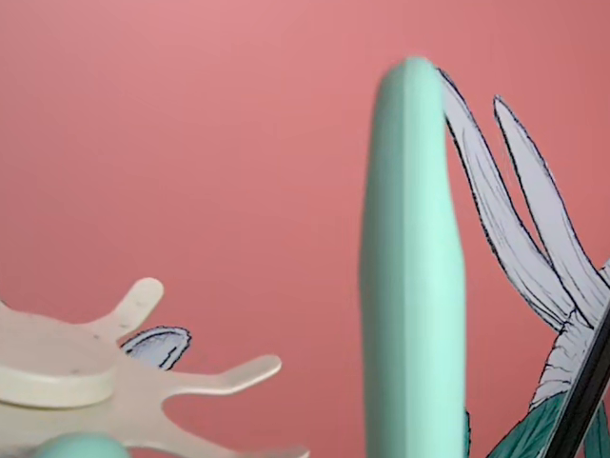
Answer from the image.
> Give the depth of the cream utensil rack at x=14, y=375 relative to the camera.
10.5 cm
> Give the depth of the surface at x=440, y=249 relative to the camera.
6.7 cm
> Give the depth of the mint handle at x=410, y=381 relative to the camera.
6.6 cm
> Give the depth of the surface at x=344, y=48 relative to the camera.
56.5 cm
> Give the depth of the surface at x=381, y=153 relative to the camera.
7.0 cm
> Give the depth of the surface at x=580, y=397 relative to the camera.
85.1 cm
